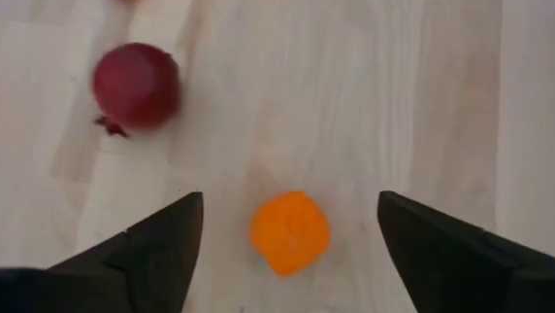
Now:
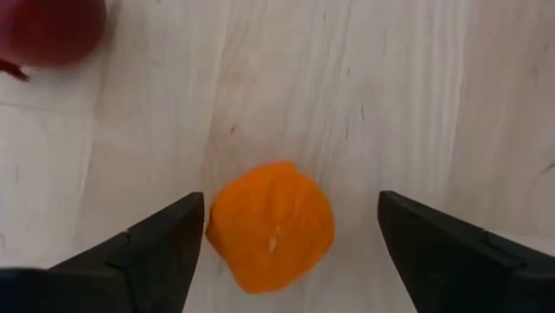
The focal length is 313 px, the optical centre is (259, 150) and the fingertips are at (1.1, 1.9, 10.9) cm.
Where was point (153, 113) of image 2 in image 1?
[209, 159]
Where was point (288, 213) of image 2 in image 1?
[300, 224]
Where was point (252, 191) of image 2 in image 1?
[277, 211]
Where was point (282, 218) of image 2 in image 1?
[297, 227]
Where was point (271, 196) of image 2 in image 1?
[289, 214]
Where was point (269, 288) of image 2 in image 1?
[289, 270]
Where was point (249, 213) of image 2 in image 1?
[276, 224]
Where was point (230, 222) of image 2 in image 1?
[264, 230]
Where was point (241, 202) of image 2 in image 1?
[270, 218]
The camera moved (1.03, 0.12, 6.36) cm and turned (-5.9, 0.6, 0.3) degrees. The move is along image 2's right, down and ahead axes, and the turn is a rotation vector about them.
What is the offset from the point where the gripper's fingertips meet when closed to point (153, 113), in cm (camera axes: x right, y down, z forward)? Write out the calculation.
Same point in image 1: (209, 159)
Lens distortion: small
Without the rotation = (209, 159) rotated by (5.9, -0.6, -0.3) degrees = (205, 127)
Parallax in x = 205 - 153 = 52 px
Pixels from centre = 205 - 259 = -54 px
Depth = (focal length * move right - pixels from centre * move ahead) / parallax = (313 * 1.03 - (-54) * 6.36) / 52 = (322.39 - (-343.44)) / 52 = 665.83 / 52 = 12.8 cm
Right of the camera = (x - centre x) * depth / focal length = (153 - 259) * 12.8 / 313 = -4.3 cm
Down from the camera = (y - centre y) * depth / focal length = (113 - 150) * 12.8 / 313 = -1.5 cm
Offset = (right, down, depth) - fingertips = (-4.3, -1.5, 12.8) - (1.1, 1.9, 10.9) = (-5.4, -3.4, 1.9) cm
Between the fingers? no
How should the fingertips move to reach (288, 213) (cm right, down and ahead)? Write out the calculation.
Same point in image 1: (300, 224)
Lens distortion: small
Without the rotation = (300, 224) rotated by (5.9, -0.6, -0.3) degrees = (296, 190)
Parallax in y = 190 - 213 = -23 px
Pixels from centre = 190 - 150 = 40 px
Depth = (focal length * move down - pixels from centre * move ahead) / parallax = (313 * 0.12 - 40 * 6.36) / (-23) = (37.56 - 254.4) / (-23) = -216.84 / (-23) = 9.4 cm
Right of the camera = (x - centre x) * depth / focal length = (288 - 259) * 9.4 / 313 = 0.9 cm
Down from the camera = (y - centre y) * depth / focal length = (213 - 150) * 9.4 / 313 = 1.9 cm
Offset = (right, down, depth) - fingertips = (0.9, 1.9, 9.4) - (1.1, 1.9, 10.9) = (-0.2, 0.0, -1.5) cm
Between the fingers? yes
